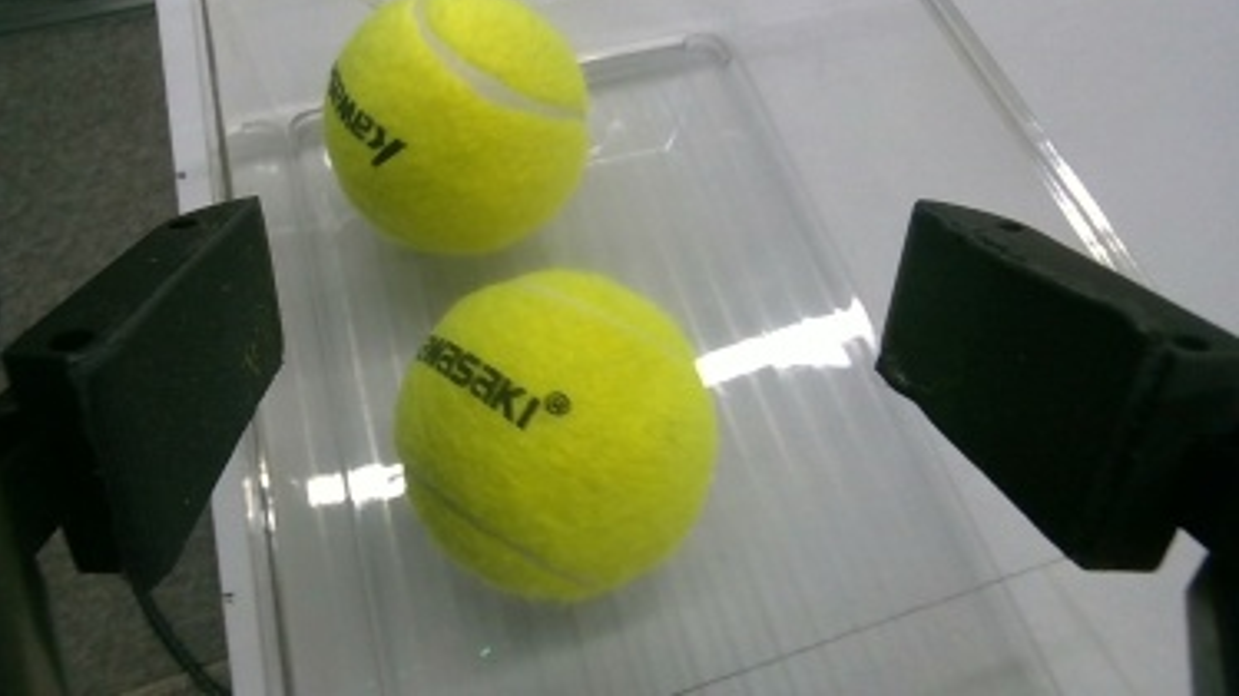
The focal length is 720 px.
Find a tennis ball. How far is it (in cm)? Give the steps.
Pixel: (554, 409)
Edge pixels: (504, 282), (607, 590)
Apparent size = √((607 − 504)² + (590 − 282)²) = 325 px
True size ≈ 6.2 cm
Depth = focal length × true size / apparent size = 720 × 6.2 / 325 = 13.7 cm
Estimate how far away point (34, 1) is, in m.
1.10
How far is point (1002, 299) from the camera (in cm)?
7.8
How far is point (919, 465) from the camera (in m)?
0.19
